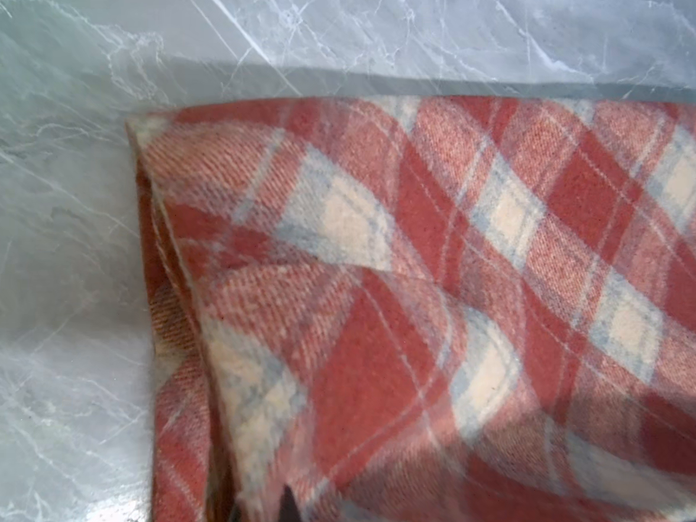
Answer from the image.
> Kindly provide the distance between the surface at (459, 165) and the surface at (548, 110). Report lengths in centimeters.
6.9
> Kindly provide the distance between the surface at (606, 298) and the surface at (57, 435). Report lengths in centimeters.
29.6
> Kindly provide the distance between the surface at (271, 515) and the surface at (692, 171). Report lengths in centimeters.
33.3
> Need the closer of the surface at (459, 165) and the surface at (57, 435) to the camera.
surface at (57, 435)
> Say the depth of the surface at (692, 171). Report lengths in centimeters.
30.2
